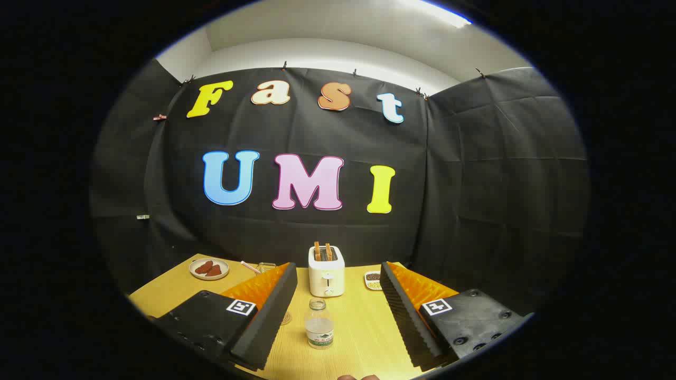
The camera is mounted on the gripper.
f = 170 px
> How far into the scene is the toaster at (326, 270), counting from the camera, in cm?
about 50.8 cm
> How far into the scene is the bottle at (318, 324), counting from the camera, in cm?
about 23.7 cm
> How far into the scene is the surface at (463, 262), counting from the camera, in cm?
about 76.0 cm
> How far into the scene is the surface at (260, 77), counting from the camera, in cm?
about 73.4 cm
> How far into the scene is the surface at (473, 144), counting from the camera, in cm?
about 77.3 cm
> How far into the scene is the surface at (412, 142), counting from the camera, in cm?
about 98.6 cm
